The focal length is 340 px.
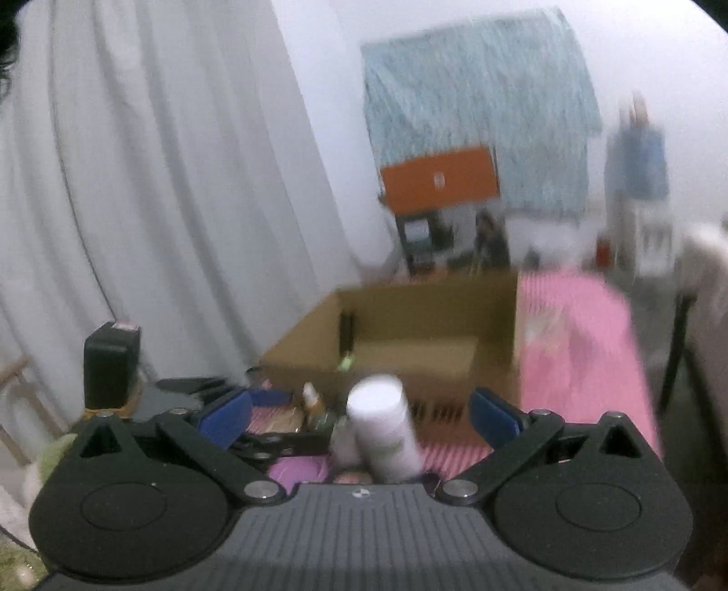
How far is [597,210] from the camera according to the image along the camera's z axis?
141.8cm

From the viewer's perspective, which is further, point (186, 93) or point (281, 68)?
point (281, 68)

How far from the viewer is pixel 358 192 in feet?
5.49

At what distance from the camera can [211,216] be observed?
4.109ft

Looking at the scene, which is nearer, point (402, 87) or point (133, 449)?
point (133, 449)

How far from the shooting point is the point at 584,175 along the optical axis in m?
1.37

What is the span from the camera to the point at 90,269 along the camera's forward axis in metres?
0.86

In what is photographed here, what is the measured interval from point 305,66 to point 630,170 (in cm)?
165.2

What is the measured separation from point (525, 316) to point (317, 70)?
1551mm

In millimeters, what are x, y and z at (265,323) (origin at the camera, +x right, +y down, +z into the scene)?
(-445, 61, 1488)

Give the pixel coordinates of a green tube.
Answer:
(345, 362)

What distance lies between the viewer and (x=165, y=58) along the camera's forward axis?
0.94m

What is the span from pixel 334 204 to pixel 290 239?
283 millimetres

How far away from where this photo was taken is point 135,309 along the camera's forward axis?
3.299 ft

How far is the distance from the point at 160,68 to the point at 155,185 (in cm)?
53.6

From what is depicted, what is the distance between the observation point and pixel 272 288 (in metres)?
1.52

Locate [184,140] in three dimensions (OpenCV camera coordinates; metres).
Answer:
(-0.731, -0.688, 1.106)

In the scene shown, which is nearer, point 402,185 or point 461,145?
point 402,185
